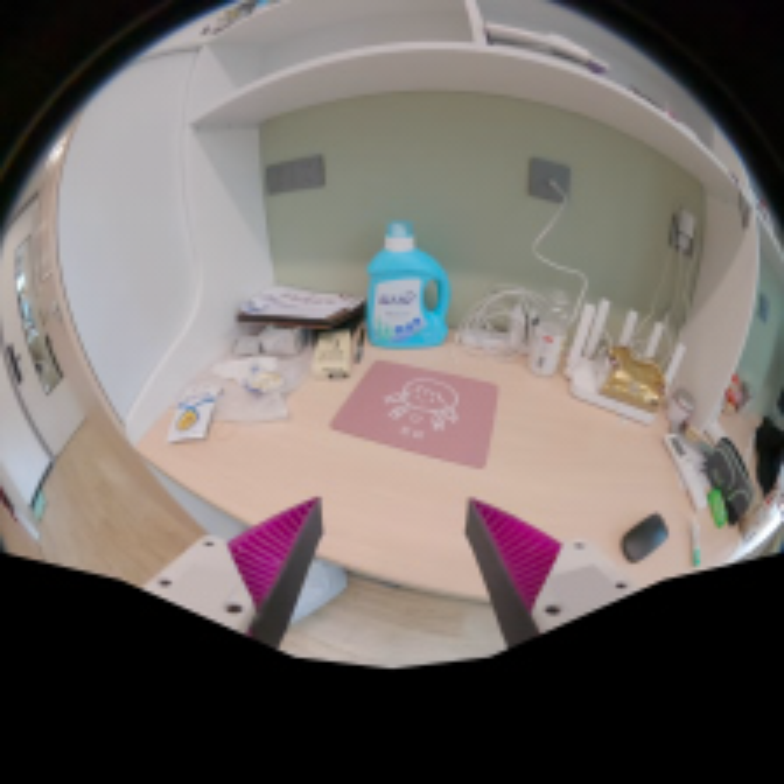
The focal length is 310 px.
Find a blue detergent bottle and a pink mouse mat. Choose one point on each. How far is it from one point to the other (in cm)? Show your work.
Blue detergent bottle: pixel (407, 288), depth ≈ 59.8 cm
Pink mouse mat: pixel (418, 411), depth ≈ 53.5 cm
Gap in the image plane ≈ 24.3 cm
Depth gap = 59.8 - 53.5 = 6.3 cm
Straight-line distance = sqrt(gap in the image plane^2 + depth gap^2) = sqrt(24.3^2 + 6.3^2) = 25.1 cm
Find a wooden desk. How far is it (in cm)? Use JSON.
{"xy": [386, 491], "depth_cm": 41.1}
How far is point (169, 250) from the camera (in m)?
0.455
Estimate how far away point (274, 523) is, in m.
0.119
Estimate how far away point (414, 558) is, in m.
0.335
